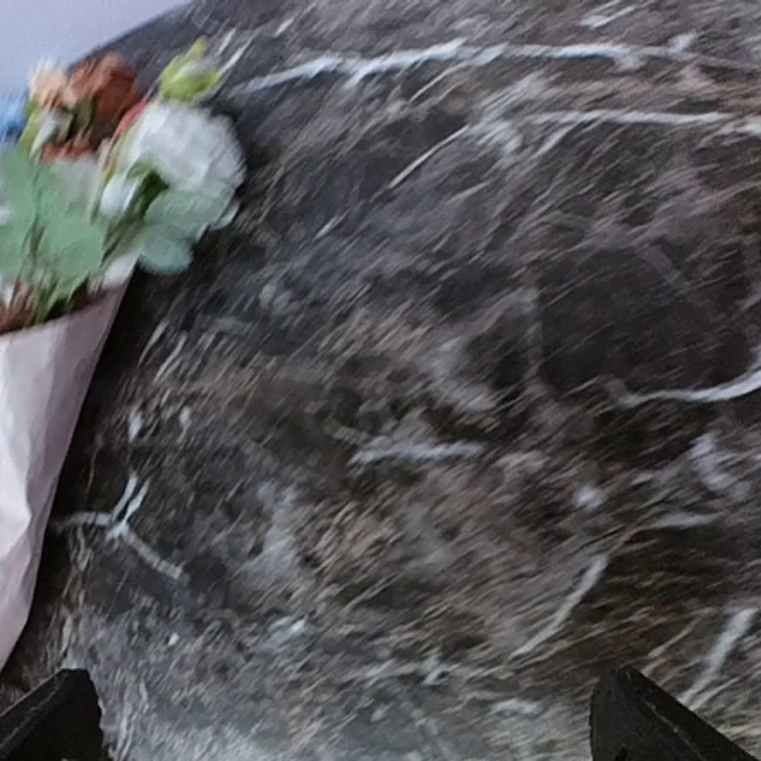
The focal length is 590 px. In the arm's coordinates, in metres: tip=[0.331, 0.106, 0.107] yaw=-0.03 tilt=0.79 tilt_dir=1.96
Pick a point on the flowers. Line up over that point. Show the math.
Flowers: pixel (67, 206)
Where the gripper would land: (461, 642)
Gap right in the image ≈ -0.160 m
Gap up in the image ≈ 0.183 m
Image right, in the arm's axes = (cos(yaw), sin(yaw)) = (cos(-0.03), sin(-0.03)) = (1.000, -0.030)
Image up, in the arm's axes = (-sin(yaw), cos(yaw)) = (0.030, 1.000)
Move = gap right · image right + gap up · image up = -0.160 · (1.000, -0.030) + 0.183 · (0.030, 1.000) = (-0.155, 0.188) m
New position = tip + move = (0.331, 0.106) + (-0.155, 0.188) = (0.176, 0.294) m
Distance to move = √((-0.155)² + 0.188²) = 0.244 m
Lined up before moving (within 0.02 m)? 0.244 ≥ 0.02, so no
